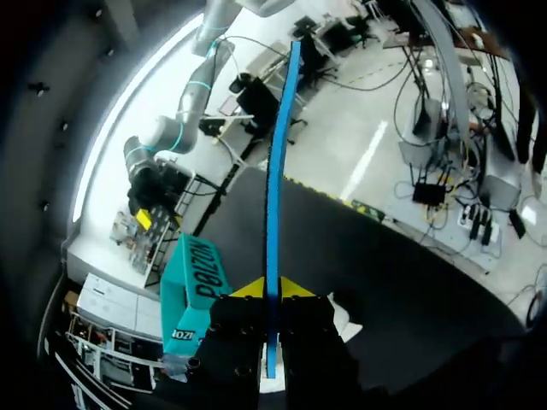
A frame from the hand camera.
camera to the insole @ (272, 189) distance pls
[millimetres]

97

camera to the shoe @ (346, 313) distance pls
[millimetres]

213

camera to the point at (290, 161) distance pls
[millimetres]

2067

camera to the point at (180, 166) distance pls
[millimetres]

2659

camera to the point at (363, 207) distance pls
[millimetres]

1136

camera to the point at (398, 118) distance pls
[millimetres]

1149

